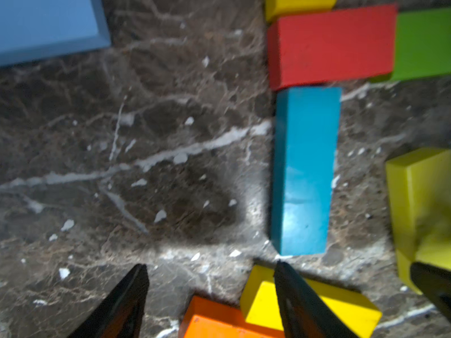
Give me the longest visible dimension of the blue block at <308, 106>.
8.7 cm.
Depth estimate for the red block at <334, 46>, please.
9.2 cm.
